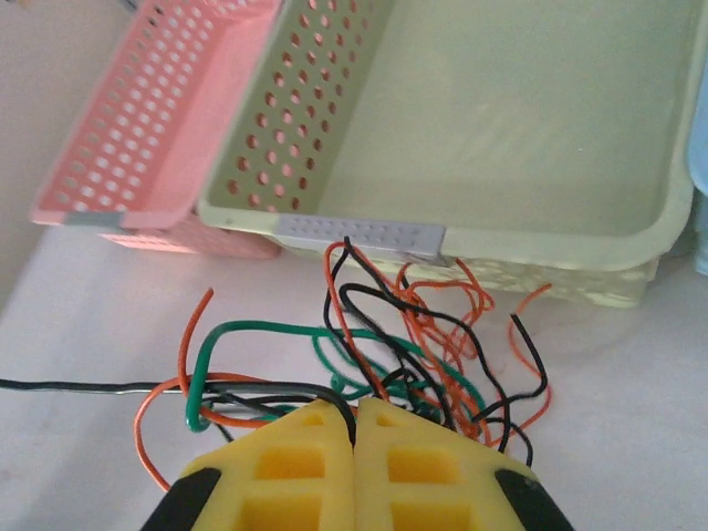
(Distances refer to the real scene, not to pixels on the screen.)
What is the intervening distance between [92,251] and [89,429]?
191 mm

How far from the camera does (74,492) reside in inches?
12.46

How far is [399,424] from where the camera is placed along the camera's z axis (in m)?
0.079

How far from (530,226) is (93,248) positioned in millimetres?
426

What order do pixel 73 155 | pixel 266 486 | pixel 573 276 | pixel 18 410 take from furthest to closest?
1. pixel 18 410
2. pixel 73 155
3. pixel 573 276
4. pixel 266 486

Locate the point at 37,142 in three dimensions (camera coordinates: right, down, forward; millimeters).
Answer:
(-428, -168, 585)

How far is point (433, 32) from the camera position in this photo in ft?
0.998

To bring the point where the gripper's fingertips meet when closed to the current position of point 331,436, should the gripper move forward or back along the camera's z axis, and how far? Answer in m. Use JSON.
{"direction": "back", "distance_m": 0.020}

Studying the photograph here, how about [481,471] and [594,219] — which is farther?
[594,219]

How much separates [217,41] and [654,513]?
0.521 metres

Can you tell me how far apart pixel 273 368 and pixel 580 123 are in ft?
0.717

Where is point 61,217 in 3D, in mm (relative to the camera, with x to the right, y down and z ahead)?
(-209, -35, 310)

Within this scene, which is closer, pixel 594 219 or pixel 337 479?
pixel 337 479

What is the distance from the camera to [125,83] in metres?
0.395

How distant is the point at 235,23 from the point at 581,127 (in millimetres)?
393

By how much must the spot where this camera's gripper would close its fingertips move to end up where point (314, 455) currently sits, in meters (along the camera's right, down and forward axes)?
(-0.007, -0.002, -0.022)

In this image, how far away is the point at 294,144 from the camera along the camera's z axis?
0.906 feet

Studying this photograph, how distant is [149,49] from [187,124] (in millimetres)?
74

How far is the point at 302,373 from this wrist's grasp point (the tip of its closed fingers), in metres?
0.166

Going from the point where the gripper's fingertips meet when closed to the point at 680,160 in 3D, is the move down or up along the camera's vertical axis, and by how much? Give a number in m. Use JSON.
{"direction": "up", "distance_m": 0.062}

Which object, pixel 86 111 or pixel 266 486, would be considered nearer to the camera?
pixel 266 486

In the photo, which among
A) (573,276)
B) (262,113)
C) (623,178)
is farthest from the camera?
(262,113)

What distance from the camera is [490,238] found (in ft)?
0.451

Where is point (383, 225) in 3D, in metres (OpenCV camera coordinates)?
(0.012, -0.015, 0.161)

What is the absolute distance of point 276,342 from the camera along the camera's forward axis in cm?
27.4

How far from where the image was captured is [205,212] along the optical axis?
8.79 inches

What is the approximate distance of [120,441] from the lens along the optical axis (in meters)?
0.312
